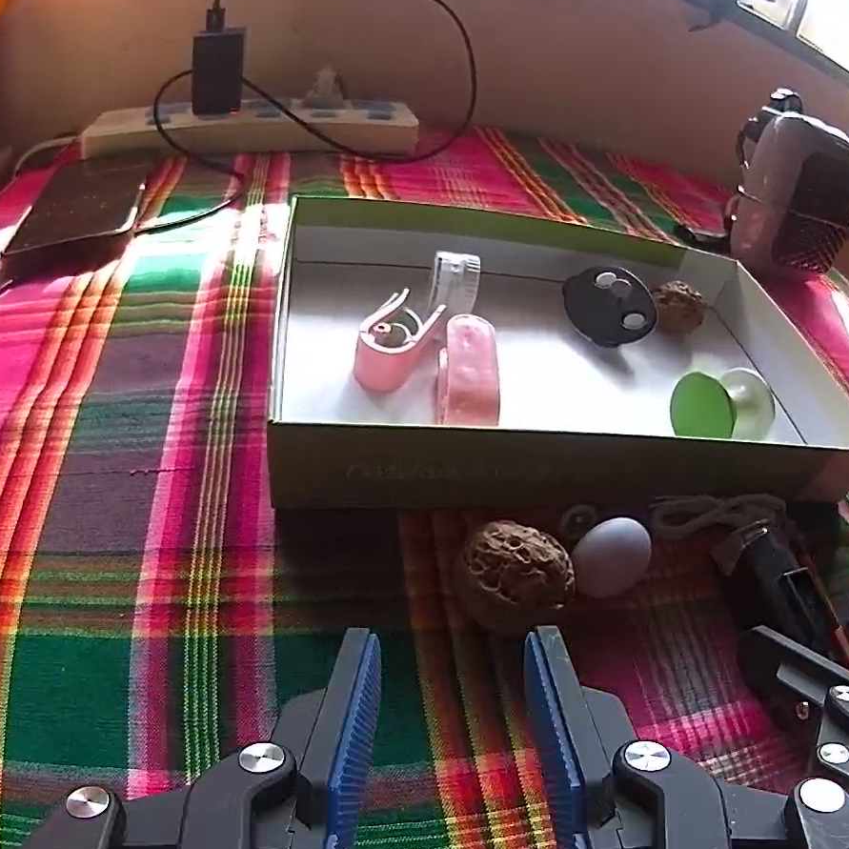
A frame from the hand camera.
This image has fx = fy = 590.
the wrinkly brown walnut seen at (x=515, y=580) grasp width (inches)	1.2
farther from lens, the white power strip or the shallow cardboard box seen at (x=341, y=460)	white power strip
